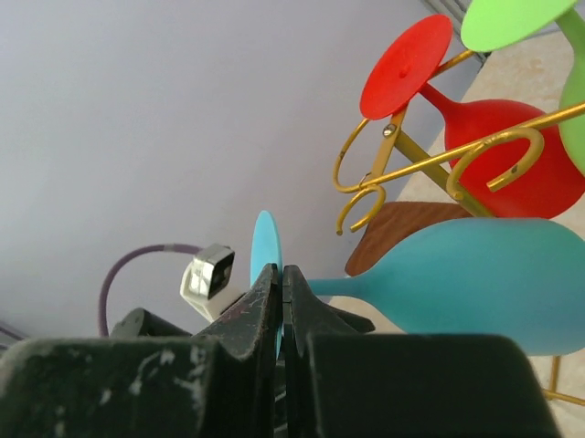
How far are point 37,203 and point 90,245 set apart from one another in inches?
4.44

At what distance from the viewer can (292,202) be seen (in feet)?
2.460

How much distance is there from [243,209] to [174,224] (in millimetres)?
138

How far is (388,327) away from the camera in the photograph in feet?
1.968

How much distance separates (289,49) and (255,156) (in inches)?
8.36

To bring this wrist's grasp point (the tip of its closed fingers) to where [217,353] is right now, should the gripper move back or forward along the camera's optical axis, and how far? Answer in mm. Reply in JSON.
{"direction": "back", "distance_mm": 116}

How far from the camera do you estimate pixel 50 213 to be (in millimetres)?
629

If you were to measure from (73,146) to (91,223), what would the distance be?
0.455ft

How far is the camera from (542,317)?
131 millimetres

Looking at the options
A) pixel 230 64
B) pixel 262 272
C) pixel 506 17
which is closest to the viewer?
pixel 262 272

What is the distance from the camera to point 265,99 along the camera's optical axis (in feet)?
2.257

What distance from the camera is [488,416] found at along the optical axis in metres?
0.030

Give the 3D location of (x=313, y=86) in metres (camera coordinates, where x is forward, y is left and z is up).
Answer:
(0.707, -0.041, 0.269)

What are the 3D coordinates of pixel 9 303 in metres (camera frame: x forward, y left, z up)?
(0.647, 0.517, -0.149)

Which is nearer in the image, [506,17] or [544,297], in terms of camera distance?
[544,297]

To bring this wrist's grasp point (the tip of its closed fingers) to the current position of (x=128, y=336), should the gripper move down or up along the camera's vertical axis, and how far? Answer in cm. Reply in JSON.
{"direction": "down", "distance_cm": 8.8}

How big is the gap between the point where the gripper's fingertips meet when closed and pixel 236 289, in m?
0.223

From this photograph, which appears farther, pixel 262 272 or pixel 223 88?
pixel 223 88

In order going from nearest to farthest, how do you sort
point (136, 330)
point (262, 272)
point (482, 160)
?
point (262, 272)
point (482, 160)
point (136, 330)

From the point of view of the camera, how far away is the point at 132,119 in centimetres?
62.9

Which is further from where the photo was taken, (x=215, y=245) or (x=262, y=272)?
(x=215, y=245)

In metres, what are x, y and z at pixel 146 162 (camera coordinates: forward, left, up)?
(0.653, 0.267, 0.109)

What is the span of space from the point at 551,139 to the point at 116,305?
0.728m

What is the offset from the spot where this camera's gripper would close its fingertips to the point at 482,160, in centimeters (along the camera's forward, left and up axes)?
(10.7, -14.0, 6.5)

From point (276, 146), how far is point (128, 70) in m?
0.293

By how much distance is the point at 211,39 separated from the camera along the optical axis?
2.086 feet

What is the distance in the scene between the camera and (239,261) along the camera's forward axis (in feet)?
2.446
